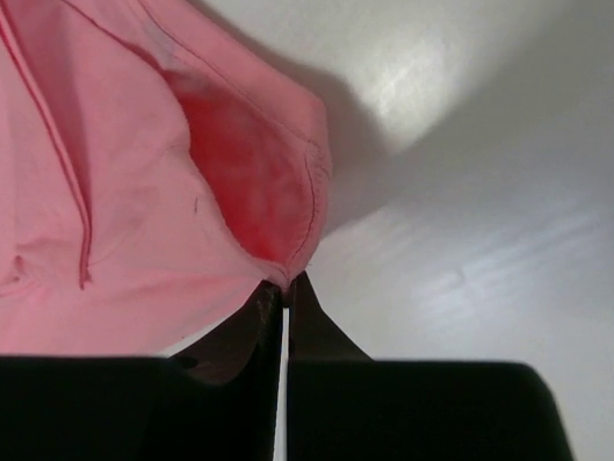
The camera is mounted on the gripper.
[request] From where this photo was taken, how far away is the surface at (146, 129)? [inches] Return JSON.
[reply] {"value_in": 7.4}
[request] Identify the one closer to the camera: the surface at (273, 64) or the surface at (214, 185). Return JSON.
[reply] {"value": "surface at (273, 64)"}
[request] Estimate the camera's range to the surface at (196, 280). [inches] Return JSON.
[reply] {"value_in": 8.3}
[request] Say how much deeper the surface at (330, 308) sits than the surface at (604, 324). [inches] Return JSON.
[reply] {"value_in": 1.9}
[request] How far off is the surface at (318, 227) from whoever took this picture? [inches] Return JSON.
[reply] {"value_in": 6.8}
